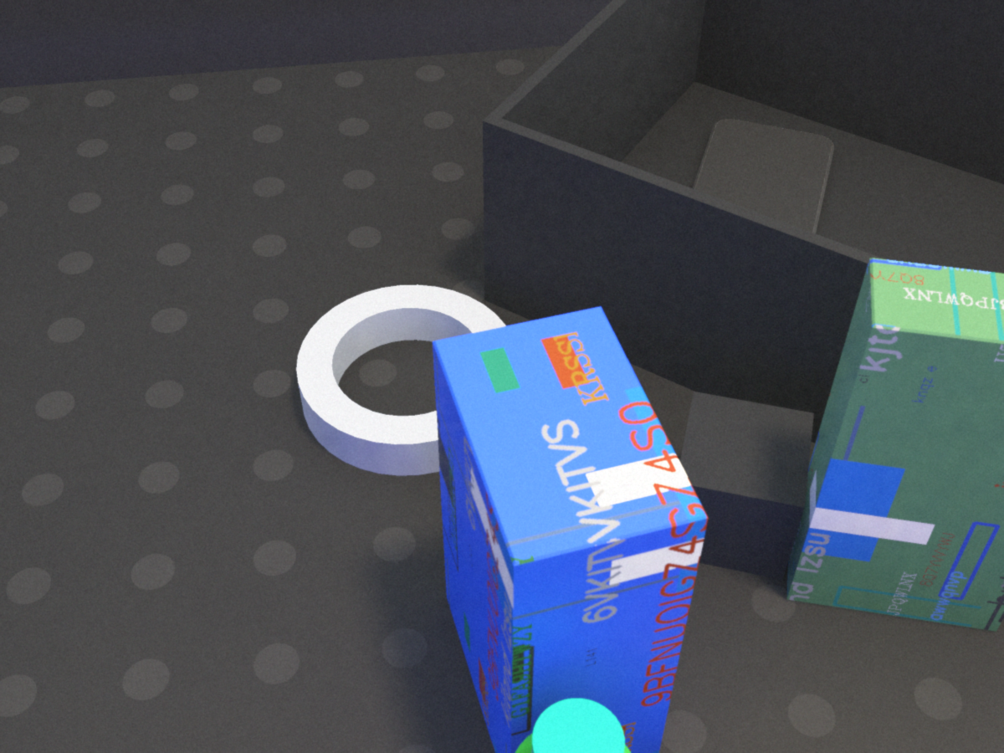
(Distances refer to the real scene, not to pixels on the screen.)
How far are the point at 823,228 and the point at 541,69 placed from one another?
0.21 meters

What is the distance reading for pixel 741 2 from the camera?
0.77m

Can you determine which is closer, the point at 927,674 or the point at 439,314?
the point at 927,674

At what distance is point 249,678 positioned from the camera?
20.58 inches

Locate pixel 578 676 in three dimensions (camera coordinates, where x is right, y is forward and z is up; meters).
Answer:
(0.027, 0.428, -0.105)

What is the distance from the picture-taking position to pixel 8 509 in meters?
0.58

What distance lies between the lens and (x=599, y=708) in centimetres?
40.5

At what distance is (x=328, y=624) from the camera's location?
0.54m

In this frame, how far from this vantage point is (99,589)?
0.55 m

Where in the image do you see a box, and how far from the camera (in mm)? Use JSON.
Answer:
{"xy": [562, 526], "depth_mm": 375}

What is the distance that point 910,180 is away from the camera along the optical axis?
2.470 ft

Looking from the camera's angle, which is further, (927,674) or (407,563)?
(407,563)

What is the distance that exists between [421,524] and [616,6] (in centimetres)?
30.4

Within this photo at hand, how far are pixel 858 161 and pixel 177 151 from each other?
42.9 centimetres

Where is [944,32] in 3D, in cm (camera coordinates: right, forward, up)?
(25.6, 71.0, 20.0)

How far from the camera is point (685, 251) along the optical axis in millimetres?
578

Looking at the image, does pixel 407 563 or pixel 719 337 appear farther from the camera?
pixel 719 337

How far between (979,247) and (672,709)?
356 millimetres
